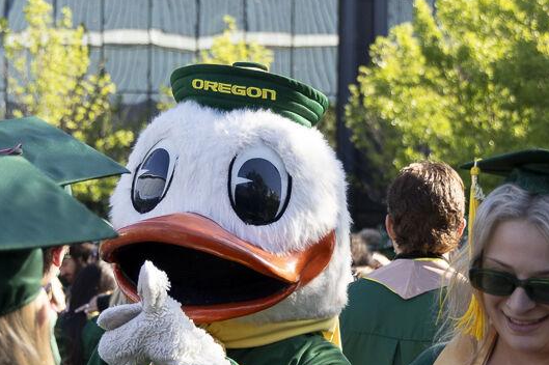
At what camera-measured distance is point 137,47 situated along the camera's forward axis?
117ft

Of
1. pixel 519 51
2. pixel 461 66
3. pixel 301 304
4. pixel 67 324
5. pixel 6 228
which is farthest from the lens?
pixel 461 66

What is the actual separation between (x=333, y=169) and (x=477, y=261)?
1016 mm

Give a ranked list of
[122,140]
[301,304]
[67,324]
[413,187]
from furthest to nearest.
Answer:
[122,140] → [67,324] → [413,187] → [301,304]

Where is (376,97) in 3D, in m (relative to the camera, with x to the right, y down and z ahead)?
(2.12, -1.76, 27.97)

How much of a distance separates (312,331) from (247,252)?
0.40m

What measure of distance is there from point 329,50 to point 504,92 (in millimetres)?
18859

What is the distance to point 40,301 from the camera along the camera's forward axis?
2536mm

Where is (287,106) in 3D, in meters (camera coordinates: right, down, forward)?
(0.04, -0.24, 4.19)

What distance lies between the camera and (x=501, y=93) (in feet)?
52.8

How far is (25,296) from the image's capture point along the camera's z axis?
247 centimetres

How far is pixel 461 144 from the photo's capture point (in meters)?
18.2

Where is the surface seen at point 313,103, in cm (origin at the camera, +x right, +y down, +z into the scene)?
(13, -25, 428)

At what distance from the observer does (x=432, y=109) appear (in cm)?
2288

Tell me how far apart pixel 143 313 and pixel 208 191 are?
2.41 feet

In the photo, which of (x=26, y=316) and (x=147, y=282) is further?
(x=147, y=282)

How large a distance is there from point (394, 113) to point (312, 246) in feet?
71.5

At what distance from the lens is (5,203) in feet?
8.14

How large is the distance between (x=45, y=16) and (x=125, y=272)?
96.4 feet

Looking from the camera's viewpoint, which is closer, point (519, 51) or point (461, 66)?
point (519, 51)

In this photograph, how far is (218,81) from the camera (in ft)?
13.7

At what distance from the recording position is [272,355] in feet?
12.9

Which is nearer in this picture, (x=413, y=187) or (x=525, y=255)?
(x=525, y=255)
